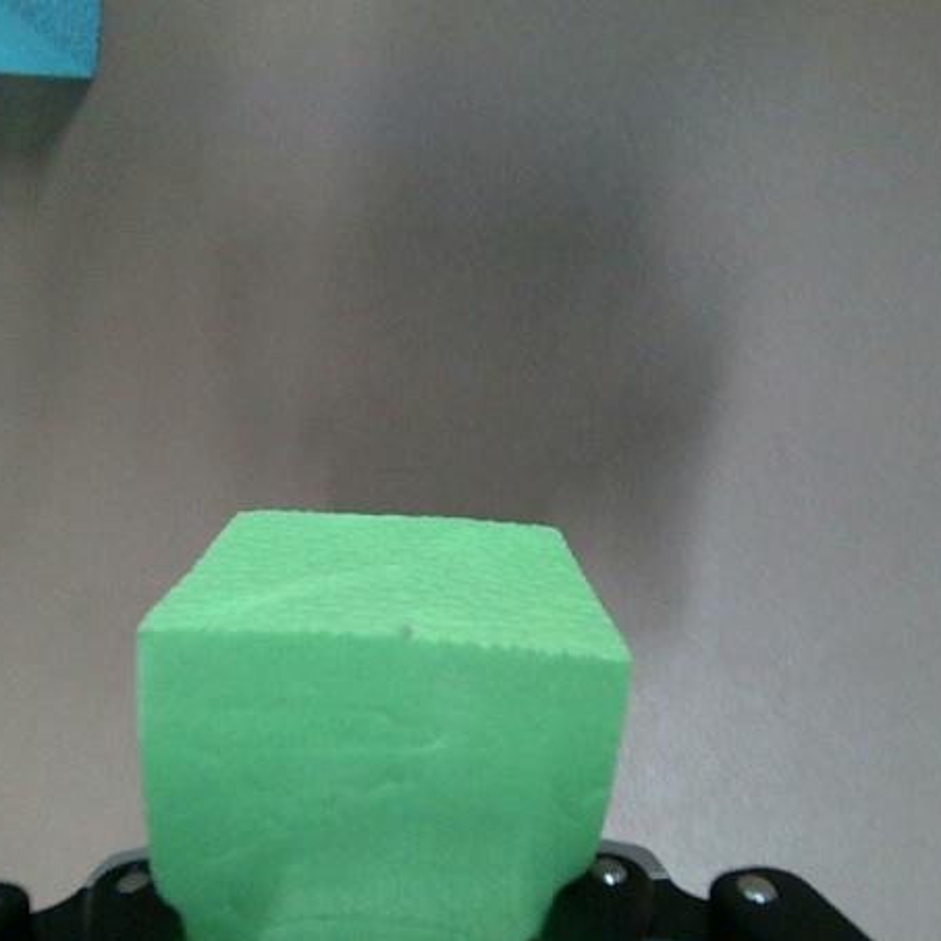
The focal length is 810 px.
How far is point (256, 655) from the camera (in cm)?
9.3
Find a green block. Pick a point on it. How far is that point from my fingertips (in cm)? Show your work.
Where the fingertips would meet: pixel (388, 794), depth ≈ 16.4 cm
Green block: pixel (383, 696), depth ≈ 9.5 cm
Ahead = object depth - fingertip depth = 9.5 - 16.4 = -6.9 cm
Right of the fingertips ≈ 0.4 cm
Down from the fingertips ≈ -3.7 cm
Straight-line distance = √(ahead² + right² + down²) = √((-6.9)² + 0.4² + (-3.7)²) = 7.8 cm
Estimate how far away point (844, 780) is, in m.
0.218
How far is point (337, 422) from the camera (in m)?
0.239
